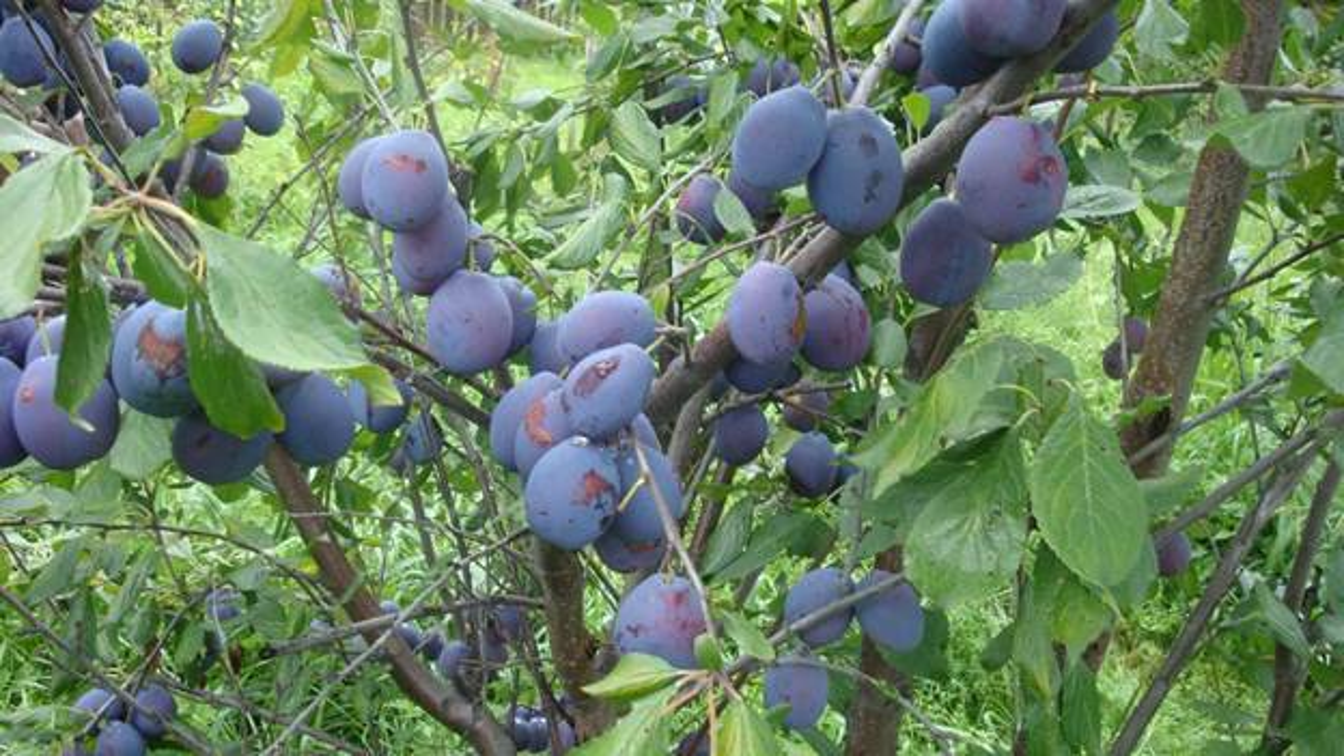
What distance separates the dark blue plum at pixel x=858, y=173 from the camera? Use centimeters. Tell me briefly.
Approximately 78.2cm.
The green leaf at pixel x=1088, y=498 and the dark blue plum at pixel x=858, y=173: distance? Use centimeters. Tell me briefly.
Somewhere around 15.2cm.
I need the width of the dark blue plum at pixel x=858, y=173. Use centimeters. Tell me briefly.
My estimate is 3.4cm.
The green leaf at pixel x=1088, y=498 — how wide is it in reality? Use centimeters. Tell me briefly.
About 3.5cm, judging by the image.
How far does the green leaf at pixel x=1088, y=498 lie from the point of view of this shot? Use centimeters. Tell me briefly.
Roughly 71.0cm.
